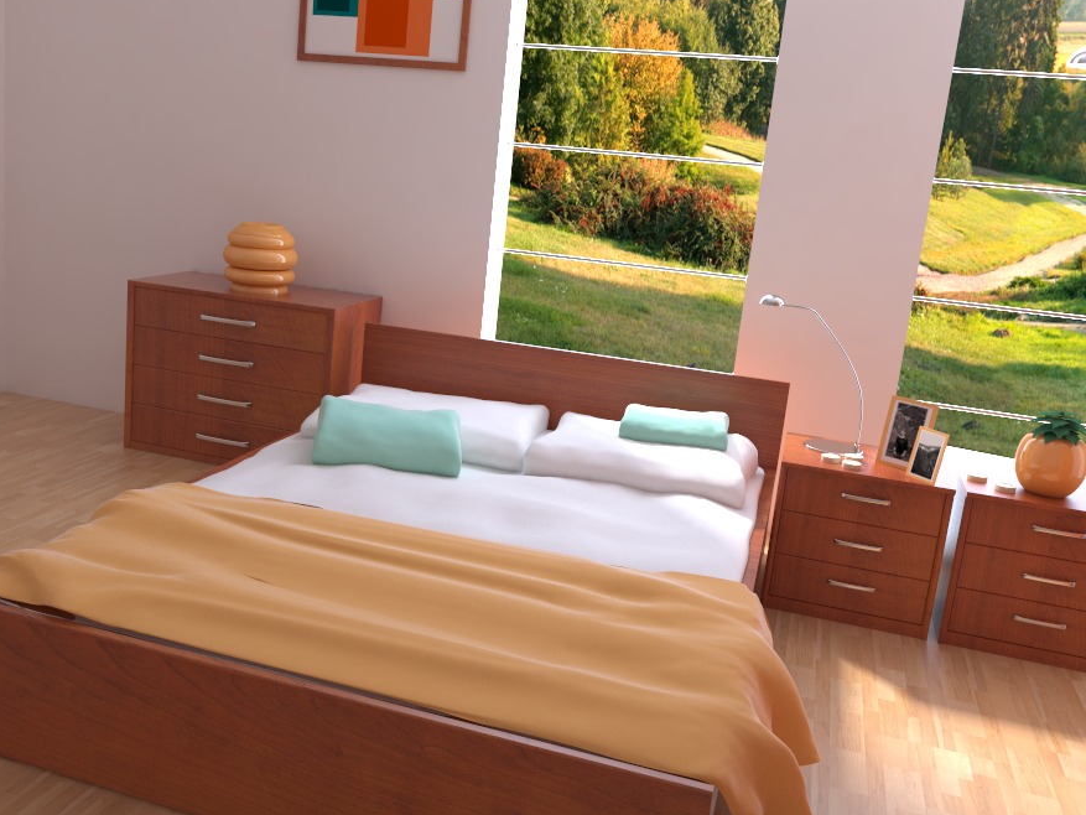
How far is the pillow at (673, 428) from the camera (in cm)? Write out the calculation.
Edges: (621, 419), (727, 432)
Physical span ≈ 31.8 cm
Span in pixels = √((727 − 621)² + (432 − 419)²) = 107 px
Focal length ≈ 1100 px
Distance from the camera = focal length × physical span ÷ span in pixels = 1100 × 31.8 ÷ 107 = 326.9 cm
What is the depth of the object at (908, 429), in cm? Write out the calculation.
Edges: (915, 400), (898, 467)
Physical span ≈ 19.0 cm
Span in pixels = √((915 − 898)² + (467 − 400)²) = 69 px
Distance from the camera = focal length × physical span ÷ span in pixels = 1100 × 19.0 ÷ 69 = 302.9 cm
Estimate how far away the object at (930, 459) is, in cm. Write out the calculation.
Edges: (935, 430), (919, 479)
Physical span ≈ 13.8 cm
Span in pixels = √((935 − 919)² + (479 − 430)²) = 52 px
Distance from the camera = focal length × physical span ÷ span in pixels = 1100 × 13.8 ÷ 52 = 291.9 cm
